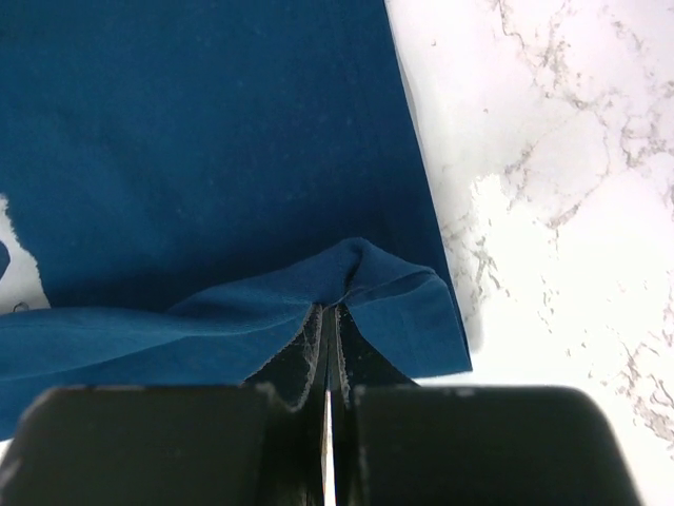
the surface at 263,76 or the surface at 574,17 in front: the surface at 574,17
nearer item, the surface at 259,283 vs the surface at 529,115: the surface at 529,115
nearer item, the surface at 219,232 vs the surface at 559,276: the surface at 559,276
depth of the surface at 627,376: 20.3 cm
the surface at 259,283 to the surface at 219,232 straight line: 4.2 cm
